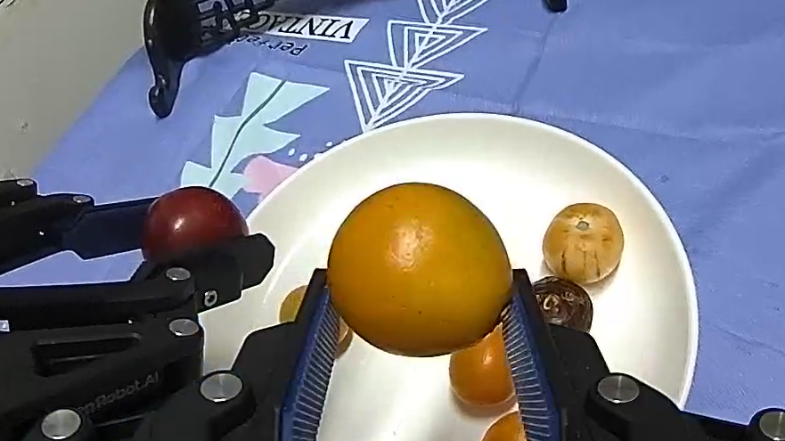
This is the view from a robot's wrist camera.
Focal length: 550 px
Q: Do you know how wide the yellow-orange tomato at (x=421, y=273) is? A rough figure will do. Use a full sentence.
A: The yellow-orange tomato at (x=421, y=273) measures 0.04 m across.
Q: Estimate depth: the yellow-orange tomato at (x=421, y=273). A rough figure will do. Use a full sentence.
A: The estimated depth of the yellow-orange tomato at (x=421, y=273) from the camera is 0.10 m.
